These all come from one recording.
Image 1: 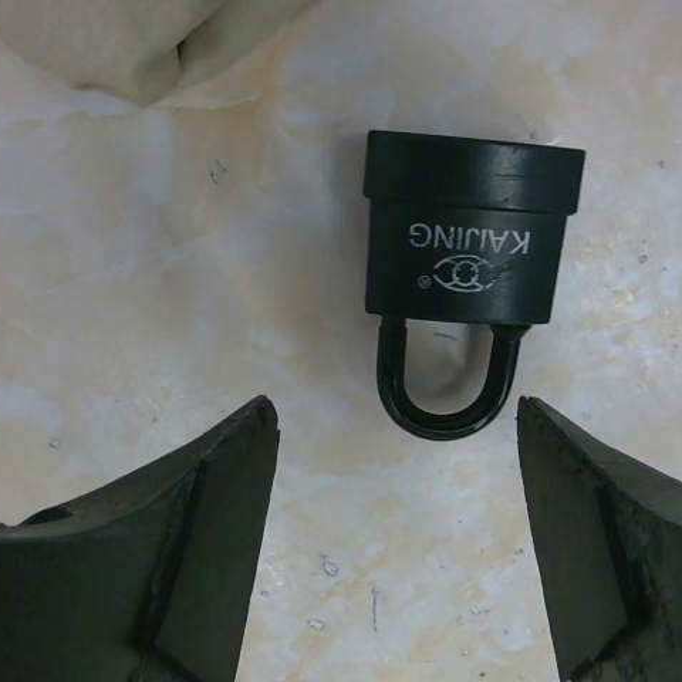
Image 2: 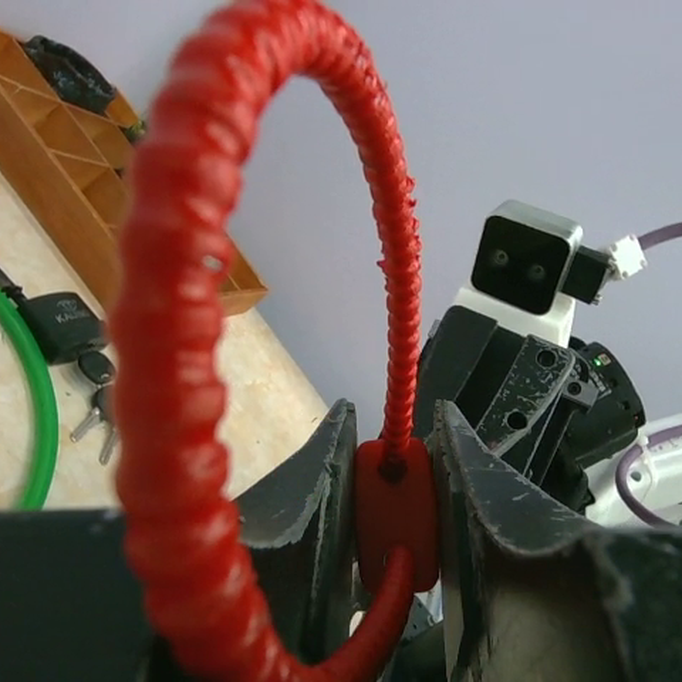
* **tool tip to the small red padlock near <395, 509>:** 4 cm.
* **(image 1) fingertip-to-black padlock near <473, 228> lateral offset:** 2 cm right.
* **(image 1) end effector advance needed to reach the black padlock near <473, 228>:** 3 cm.
